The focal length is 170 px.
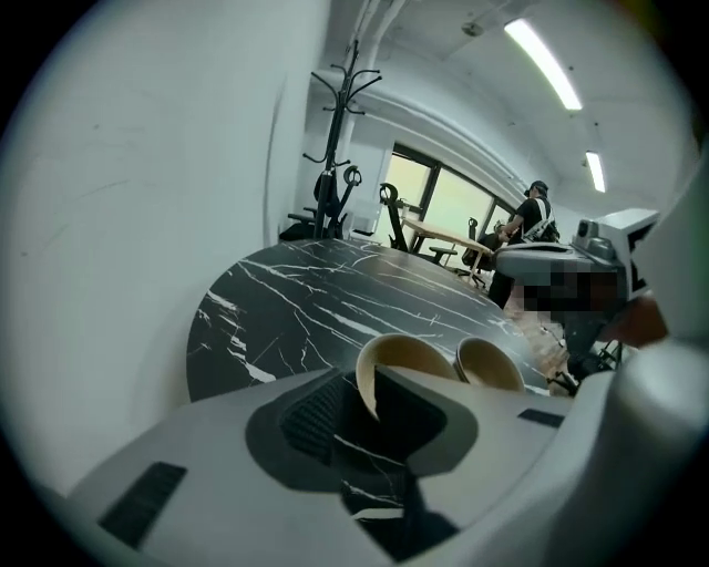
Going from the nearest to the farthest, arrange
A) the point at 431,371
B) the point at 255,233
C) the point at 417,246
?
the point at 431,371, the point at 255,233, the point at 417,246

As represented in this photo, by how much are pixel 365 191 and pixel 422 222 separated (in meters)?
1.15

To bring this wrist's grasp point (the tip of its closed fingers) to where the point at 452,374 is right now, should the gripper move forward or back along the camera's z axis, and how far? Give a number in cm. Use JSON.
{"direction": "forward", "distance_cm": 5.1}

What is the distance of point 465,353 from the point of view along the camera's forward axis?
0.22 m

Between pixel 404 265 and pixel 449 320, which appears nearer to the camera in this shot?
pixel 449 320

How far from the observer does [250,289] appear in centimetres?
27.8

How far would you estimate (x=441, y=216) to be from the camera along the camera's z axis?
275.5 cm

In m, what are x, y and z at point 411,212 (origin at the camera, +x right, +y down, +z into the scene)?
(0.989, -1.246, 2.664)

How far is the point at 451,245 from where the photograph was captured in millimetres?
2894

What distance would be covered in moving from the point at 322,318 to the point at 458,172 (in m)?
3.44

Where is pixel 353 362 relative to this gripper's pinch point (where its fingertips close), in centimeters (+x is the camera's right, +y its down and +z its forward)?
(-0.8, 4.9, 9.6)

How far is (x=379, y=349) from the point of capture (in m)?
0.18

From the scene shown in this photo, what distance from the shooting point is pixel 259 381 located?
0.500 feet

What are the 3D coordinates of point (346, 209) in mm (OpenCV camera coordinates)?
(-107, -1017, 2166)

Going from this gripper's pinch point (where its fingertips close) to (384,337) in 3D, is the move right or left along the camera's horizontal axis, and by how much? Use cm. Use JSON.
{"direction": "right", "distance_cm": 2.8}

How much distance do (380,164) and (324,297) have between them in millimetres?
2341

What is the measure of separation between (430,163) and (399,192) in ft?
2.35

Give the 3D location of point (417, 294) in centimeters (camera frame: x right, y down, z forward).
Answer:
(16.1, 2.5, 41.1)

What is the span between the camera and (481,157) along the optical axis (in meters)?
1.76

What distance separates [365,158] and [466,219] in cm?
237.8

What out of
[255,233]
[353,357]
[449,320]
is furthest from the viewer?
[255,233]

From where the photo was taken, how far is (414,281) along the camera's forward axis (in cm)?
47.5

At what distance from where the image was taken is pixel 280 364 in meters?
0.18

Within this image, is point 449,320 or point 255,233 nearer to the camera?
point 449,320

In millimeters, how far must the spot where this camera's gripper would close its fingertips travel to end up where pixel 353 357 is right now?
113

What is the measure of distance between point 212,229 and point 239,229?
0.21 m

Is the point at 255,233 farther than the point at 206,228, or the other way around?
the point at 255,233
